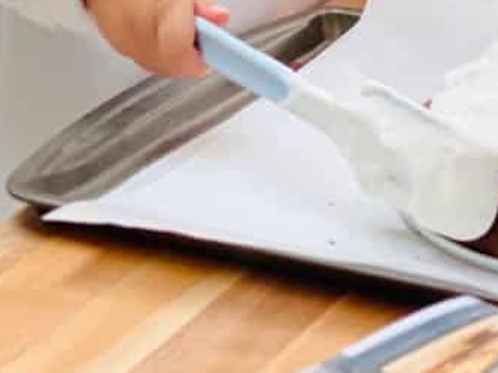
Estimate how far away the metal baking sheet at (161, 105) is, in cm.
103.6
